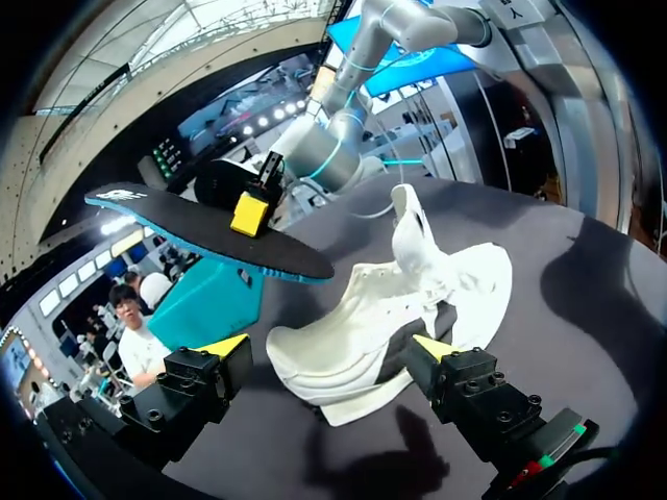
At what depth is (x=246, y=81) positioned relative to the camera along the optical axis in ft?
13.985

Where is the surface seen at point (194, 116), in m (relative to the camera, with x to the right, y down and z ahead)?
(-3.738, -3.797, 4.253)

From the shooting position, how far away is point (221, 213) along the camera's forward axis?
0.180m

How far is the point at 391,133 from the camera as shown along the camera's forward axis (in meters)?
2.061

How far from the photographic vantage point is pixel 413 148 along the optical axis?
3.840 metres

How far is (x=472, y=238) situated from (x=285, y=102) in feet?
20.952

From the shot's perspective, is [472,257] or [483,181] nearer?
[472,257]

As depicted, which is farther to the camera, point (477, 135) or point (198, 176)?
point (477, 135)

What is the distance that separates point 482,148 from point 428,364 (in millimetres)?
2094

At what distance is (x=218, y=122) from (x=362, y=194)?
19.496 ft

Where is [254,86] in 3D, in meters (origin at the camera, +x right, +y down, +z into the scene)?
(-2.077, -4.566, 4.426)

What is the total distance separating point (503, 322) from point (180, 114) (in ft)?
22.918

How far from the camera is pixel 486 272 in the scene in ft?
0.610

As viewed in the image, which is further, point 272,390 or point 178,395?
point 272,390

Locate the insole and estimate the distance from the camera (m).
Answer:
(207, 234), 0.132 m

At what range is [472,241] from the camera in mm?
320

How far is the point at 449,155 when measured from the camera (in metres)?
1.597

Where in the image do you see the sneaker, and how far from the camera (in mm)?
(401,311), 163 mm

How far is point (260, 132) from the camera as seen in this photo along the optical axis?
514.7 cm
